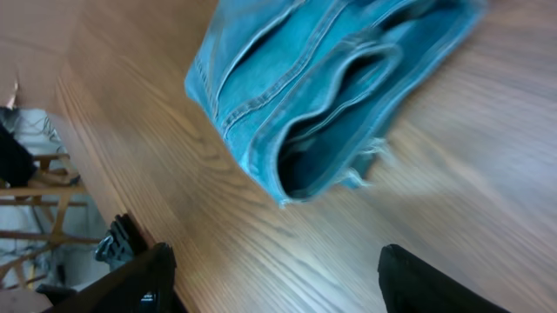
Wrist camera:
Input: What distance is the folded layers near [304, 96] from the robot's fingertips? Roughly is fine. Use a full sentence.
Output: The gap from the gripper tips to the folded layers near [304, 96] is around 14 centimetres.
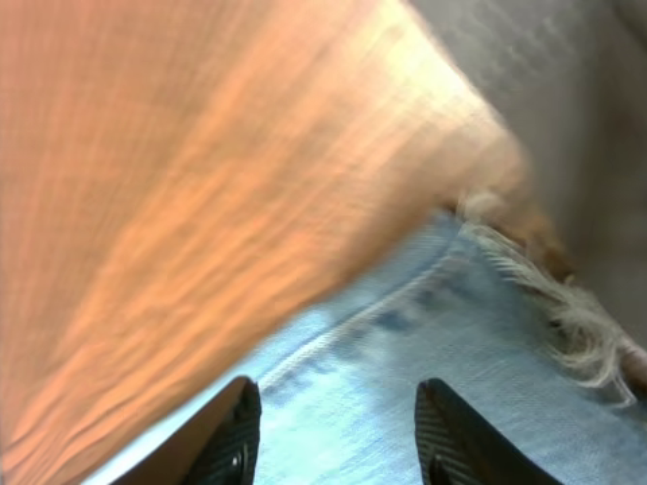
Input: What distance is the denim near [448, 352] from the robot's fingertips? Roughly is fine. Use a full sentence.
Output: The gap from the gripper tips to the denim near [448, 352] is around 4 centimetres.
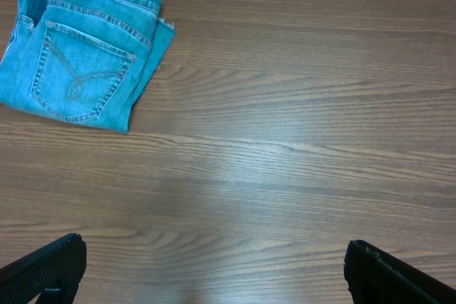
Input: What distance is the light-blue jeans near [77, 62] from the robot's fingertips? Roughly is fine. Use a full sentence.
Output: The gap from the gripper tips to the light-blue jeans near [77, 62] is around 42 centimetres.
